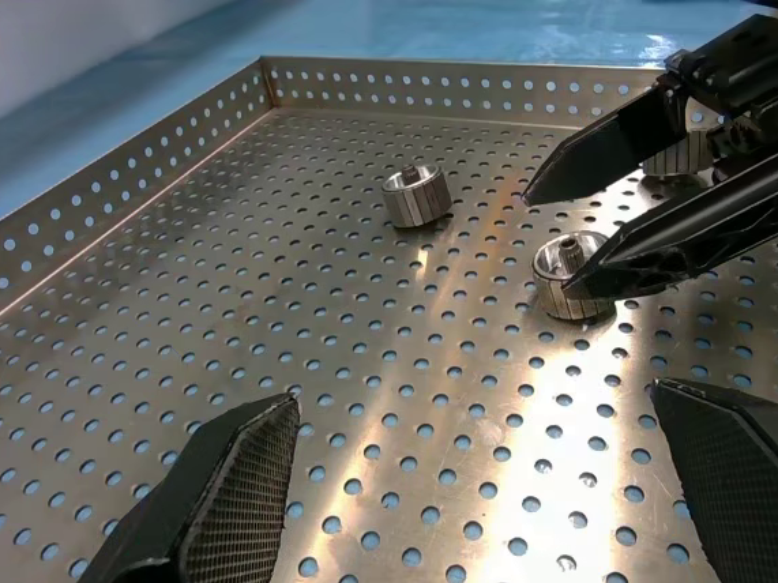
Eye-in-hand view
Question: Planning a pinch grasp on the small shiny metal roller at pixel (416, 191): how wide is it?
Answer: 3.4 centimeters

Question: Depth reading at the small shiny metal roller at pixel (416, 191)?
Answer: Maybe 27.7 centimeters.

